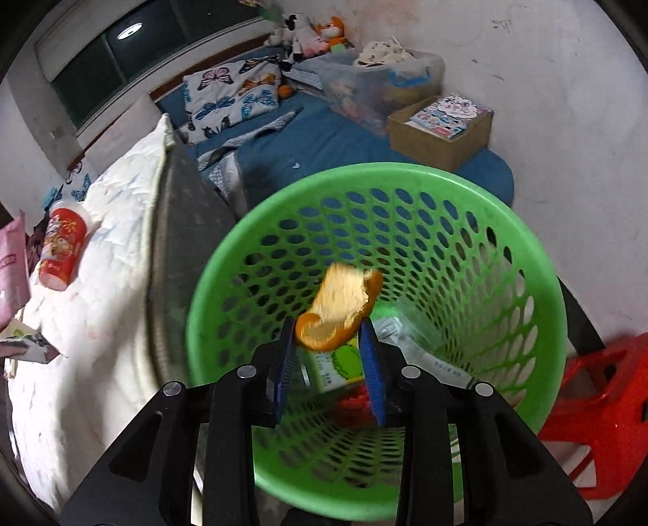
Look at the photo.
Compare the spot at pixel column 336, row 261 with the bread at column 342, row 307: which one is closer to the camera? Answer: The bread at column 342, row 307.
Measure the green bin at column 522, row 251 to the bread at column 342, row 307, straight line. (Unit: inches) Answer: 5.7 in.
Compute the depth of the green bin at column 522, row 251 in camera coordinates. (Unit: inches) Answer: 5.7 in.
